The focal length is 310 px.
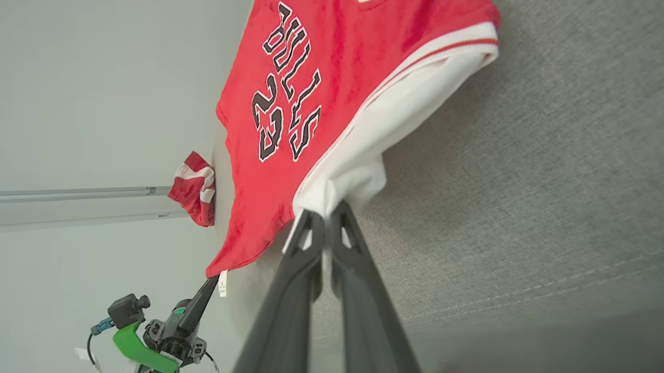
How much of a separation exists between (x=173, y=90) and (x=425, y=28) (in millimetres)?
865

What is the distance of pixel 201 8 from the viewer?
686mm

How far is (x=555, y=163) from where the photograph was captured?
13.0 centimetres

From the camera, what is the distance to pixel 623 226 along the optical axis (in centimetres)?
12.1

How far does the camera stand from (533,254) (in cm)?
15.1

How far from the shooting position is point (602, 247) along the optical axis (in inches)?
5.11

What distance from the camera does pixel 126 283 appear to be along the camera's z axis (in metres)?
1.026

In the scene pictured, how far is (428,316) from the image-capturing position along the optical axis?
0.735 feet

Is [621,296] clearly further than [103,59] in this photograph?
No

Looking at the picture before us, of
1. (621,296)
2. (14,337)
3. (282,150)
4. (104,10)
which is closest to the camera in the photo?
(621,296)

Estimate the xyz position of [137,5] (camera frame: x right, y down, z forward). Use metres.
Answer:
(-0.422, -0.395, 0.629)

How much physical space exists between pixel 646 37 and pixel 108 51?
90.2 cm

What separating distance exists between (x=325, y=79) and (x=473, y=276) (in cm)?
17.1

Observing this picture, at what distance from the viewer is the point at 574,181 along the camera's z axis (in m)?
0.127

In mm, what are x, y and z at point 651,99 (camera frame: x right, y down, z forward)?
(107, -29, 103)

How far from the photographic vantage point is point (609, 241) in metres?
0.127

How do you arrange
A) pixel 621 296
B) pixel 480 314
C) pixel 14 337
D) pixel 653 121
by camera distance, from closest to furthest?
pixel 653 121 → pixel 621 296 → pixel 480 314 → pixel 14 337

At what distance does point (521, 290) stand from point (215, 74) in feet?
2.924

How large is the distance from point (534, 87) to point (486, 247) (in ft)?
0.273

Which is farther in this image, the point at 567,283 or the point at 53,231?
the point at 53,231

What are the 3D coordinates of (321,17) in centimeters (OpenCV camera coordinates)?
(-0.8, -13.3, 23.8)

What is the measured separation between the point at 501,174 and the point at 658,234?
58mm
